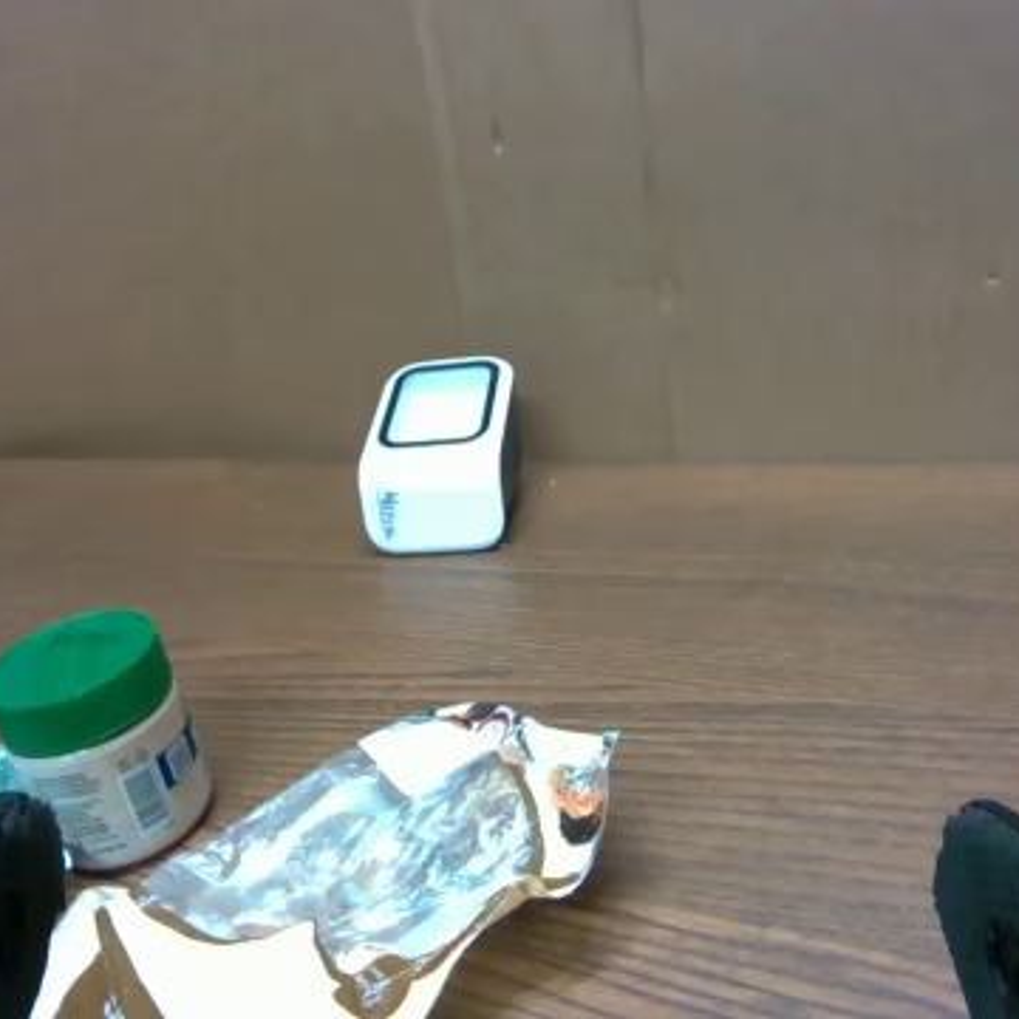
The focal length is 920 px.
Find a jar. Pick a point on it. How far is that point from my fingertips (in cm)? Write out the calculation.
Where the fingertips would meet: at (502, 843), depth: about 9.5 cm
Jar: at (80, 692), depth: about 32.9 cm
Ahead = object depth - fingertip depth = 32.9 - 9.5 = 23.4 cm
Right of the fingertips: about -15.2 cm
Down from the fingertips: about 3.2 cm
Total distance = sqrt(ahead^2 + right^2 + down^2) = sqrt(23.4^2 + (-15.2)^2 + 3.2^2) = 28.1 cm
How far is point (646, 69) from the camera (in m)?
0.55
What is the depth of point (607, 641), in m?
0.46
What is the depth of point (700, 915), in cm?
30.3
